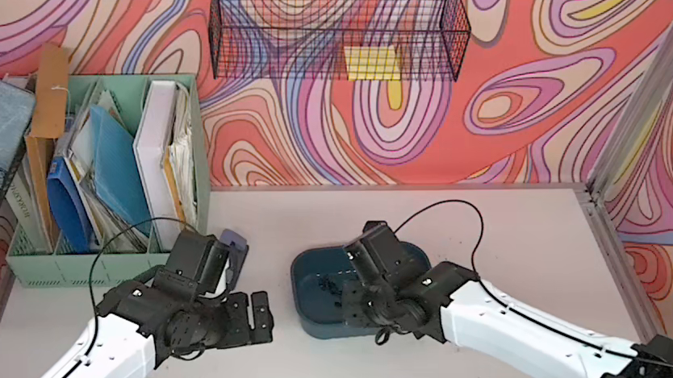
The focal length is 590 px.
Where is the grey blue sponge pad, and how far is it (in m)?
(4, 111), 0.822 m
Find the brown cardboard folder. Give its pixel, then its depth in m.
(50, 101), 0.899 m
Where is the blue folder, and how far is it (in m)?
(121, 191), 0.979 m
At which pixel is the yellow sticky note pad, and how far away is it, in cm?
(365, 67), 84.4 cm
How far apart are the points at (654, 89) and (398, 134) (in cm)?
45.8
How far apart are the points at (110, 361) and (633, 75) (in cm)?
104.7
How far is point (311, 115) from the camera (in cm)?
114.1
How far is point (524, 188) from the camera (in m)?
1.275
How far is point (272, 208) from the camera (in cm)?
124.1
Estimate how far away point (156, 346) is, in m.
0.560
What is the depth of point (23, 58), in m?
1.025
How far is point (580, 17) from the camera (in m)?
0.993
